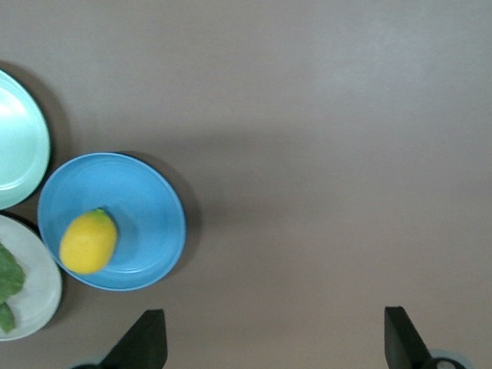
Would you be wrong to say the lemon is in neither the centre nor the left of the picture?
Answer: Yes.
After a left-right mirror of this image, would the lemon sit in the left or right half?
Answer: Right.
